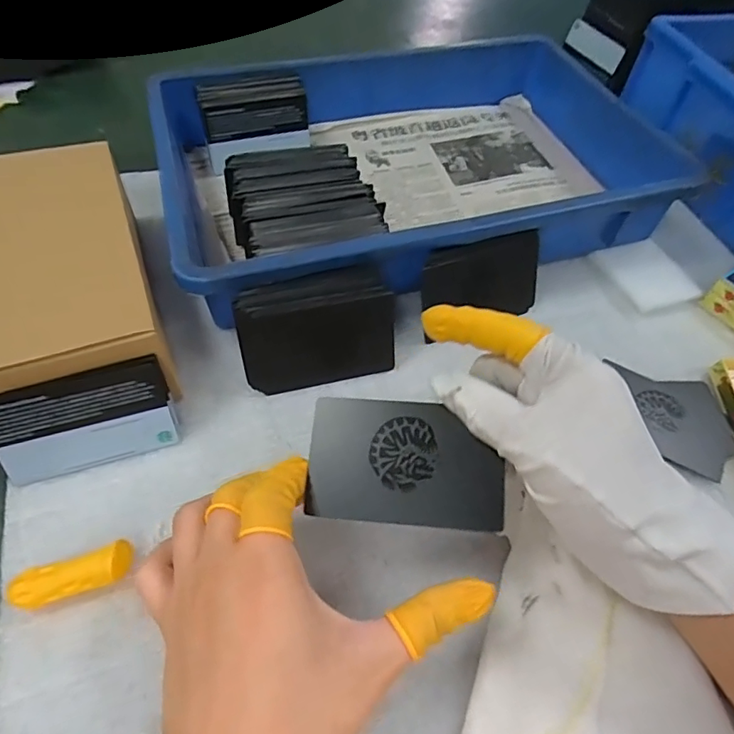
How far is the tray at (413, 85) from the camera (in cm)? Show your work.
Endpoints: (166, 239), (701, 165)
Real size ≈ 43.1 cm
Size in the image = sqrt((701 - 166)^2 + (239 - 165)^2) = 540 px
Focal length ≈ 530 px
Distance from the camera = focal length * real size / size in the image = 530 * 43.1 / 540 = 42.3 cm
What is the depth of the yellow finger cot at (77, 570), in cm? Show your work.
Endpoints: (6, 597), (134, 556)
Real size ≈ 6.3 cm
Size in the image = sqrt((134 - 6)^2 + (597 - 556)^2) = 134 px
Distance from the camera = focal length * real size / size in the image = 530 * 6.3 / 134 = 24.9 cm
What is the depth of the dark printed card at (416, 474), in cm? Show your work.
Endpoints: (308, 454), (505, 471)
Real size ≈ 8.7 cm
Size in the image = sqrt((505 - 308)^2 + (471 - 454)^2) = 198 px
Distance from the camera = focal length * real size / size in the image = 530 * 8.7 / 198 = 23.3 cm
